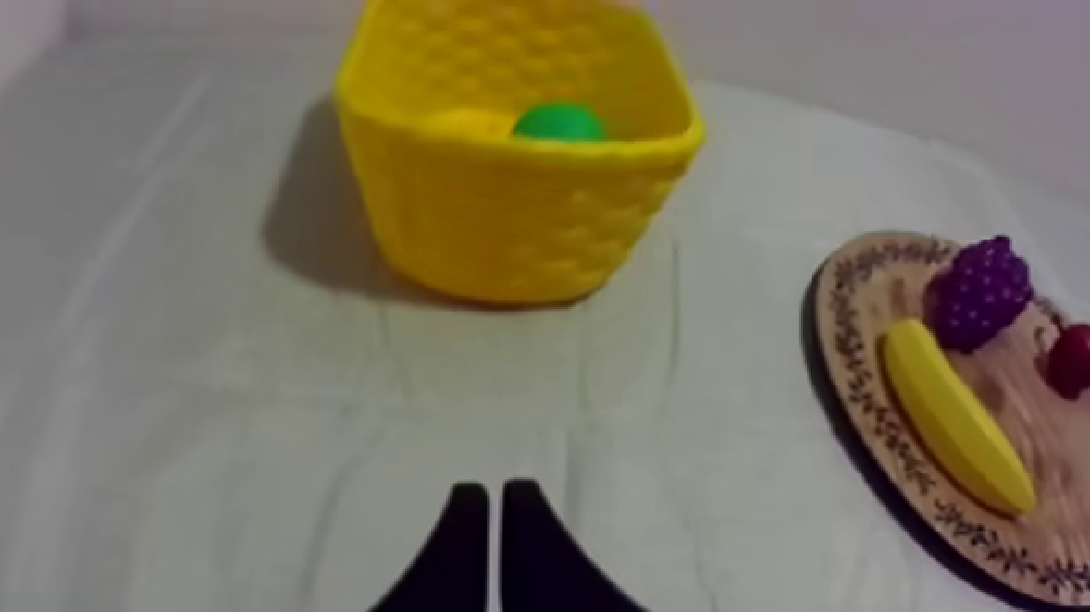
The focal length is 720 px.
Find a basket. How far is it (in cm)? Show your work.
Location: (509, 215)
Edges: (350, 152), (694, 152)
Size in the image = 694 - 350 = 344 px
Real size ≈ 16.9 cm
Distance from the camera = focal length * real size / size in the image = 720 * 16.9 / 344 = 35.4 cm
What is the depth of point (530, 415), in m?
0.352
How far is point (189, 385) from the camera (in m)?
0.336
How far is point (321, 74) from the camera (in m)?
0.569
